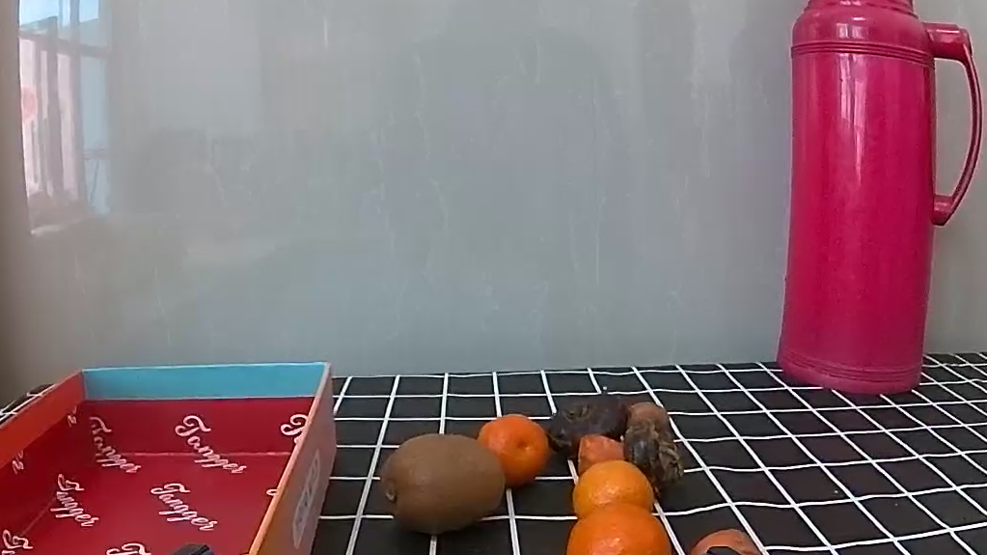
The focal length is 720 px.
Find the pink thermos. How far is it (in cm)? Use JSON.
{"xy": [862, 167], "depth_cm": 47.7}
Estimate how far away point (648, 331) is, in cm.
61.7
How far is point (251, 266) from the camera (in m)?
0.596
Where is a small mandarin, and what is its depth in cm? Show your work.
Position in the image: (514, 450)
Endpoints: (500, 417), (537, 475)
Span in the image = sqrt((537 - 500)**2 + (475 - 417)**2) = 69 px
Physical span ~ 3.7 cm
Depth = focal length * physical span / span in the image = 720 * 3.7 / 69 = 38.6 cm
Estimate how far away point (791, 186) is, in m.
0.542
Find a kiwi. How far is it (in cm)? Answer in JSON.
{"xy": [444, 483], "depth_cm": 32.8}
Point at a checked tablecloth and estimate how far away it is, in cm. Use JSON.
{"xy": [895, 485], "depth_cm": 36.6}
